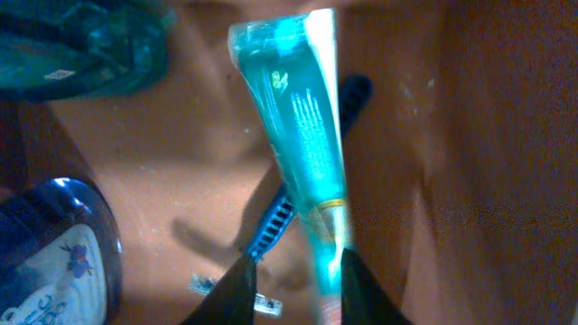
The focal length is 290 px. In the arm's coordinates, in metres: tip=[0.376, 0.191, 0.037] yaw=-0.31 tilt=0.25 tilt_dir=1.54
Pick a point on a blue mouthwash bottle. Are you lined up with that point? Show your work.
Blue mouthwash bottle: pixel (83, 46)
Spot straight below the gripper: (292, 219)
Offset right in the image ≈ -0.060 m
Offset up in the image ≈ 0.069 m
Image right, in the arm's axes = (cos(yaw), sin(yaw)) = (cos(-0.31), sin(-0.31)) = (0.952, -0.305)
Image up, in the arm's axes = (-sin(yaw), cos(yaw)) = (0.305, 0.952)
Move = offset right · image right + offset up · image up = -0.060 · (0.952, -0.305) + 0.069 · (0.305, 0.952) = (-0.036, 0.084) m
Target = tip + move = (0.376, 0.191) + (-0.036, 0.084) = (0.340, 0.275) m
Length of the move = √((-0.036)² + 0.084²) = 0.091 m
Lined up (within 0.02 m)? 0.091 ≥ 0.02, so no
